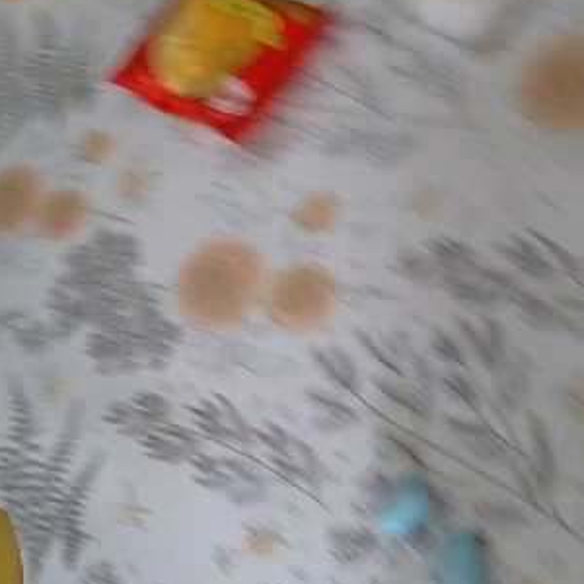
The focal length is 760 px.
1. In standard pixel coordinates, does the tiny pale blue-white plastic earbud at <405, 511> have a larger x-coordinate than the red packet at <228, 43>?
yes
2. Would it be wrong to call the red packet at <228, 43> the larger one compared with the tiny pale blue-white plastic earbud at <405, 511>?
no
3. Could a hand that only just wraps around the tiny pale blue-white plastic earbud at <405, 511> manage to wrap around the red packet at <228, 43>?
no
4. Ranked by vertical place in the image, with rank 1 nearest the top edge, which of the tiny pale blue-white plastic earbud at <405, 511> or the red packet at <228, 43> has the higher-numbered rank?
the tiny pale blue-white plastic earbud
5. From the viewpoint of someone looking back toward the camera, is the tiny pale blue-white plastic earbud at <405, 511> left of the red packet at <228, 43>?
yes
